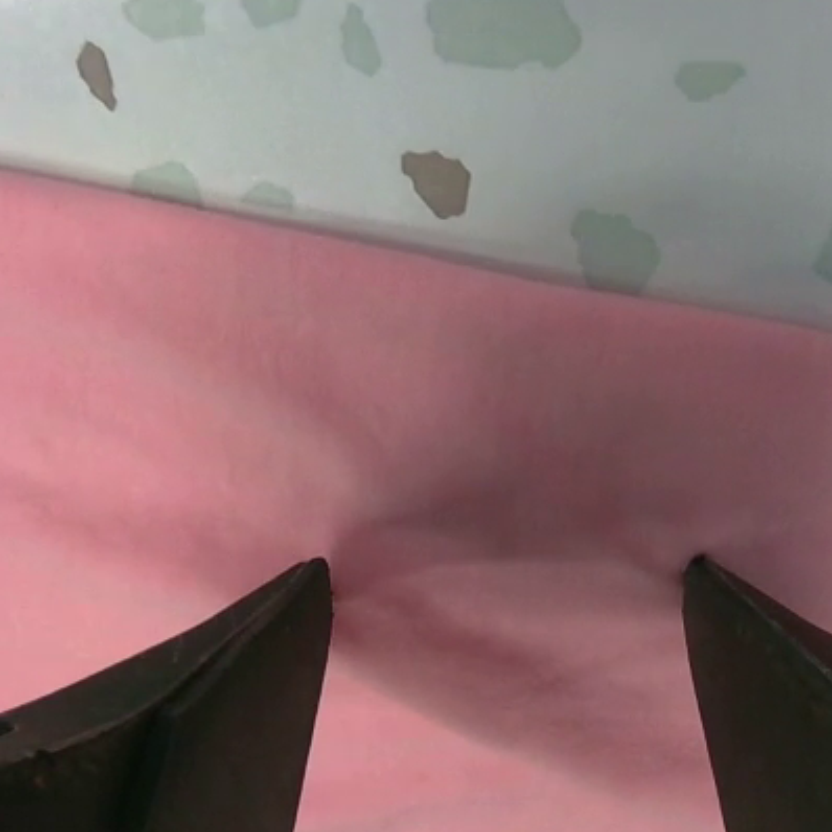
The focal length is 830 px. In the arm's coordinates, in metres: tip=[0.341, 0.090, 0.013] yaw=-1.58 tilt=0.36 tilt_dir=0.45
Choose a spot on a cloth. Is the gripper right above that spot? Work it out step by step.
Cloth: at (113, 406)
Spot straight below the gripper: (509, 570)
Error right in the image ≈ -0.072 m
Error up in the image ≈ 0.027 m
Image right, in the arm's axes = (cos(yaw), sin(yaw)) = (cos(-1.58), sin(-1.58)) = (-0.009, -1.000)
Image up, in the arm's axes = (-sin(yaw), cos(yaw)) = (1.000, -0.009)
Move = error right × image right + error up × image up = -0.072 × (-0.009, -1.000) + 0.027 × (1.000, -0.009) = (0.028, 0.072) m
Goal = tip + move = (0.341, 0.090) + (0.028, 0.072) = (0.369, 0.162) m
Length of the move = √(0.028² + 0.072²) = 0.077 m
Lined up (within 0.02 m)? 0.077 ≥ 0.02, so no
